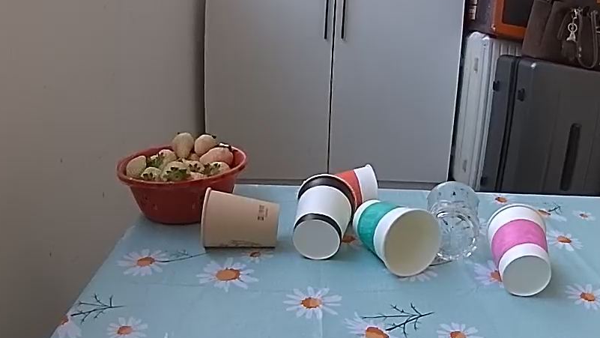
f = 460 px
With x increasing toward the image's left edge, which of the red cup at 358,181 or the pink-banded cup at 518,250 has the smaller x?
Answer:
The pink-banded cup.
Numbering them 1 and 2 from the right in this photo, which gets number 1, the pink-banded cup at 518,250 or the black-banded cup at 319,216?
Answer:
The pink-banded cup.
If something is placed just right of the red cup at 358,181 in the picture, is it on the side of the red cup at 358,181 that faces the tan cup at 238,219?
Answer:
No.
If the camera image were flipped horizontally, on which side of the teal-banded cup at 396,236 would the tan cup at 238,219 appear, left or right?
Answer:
Right.
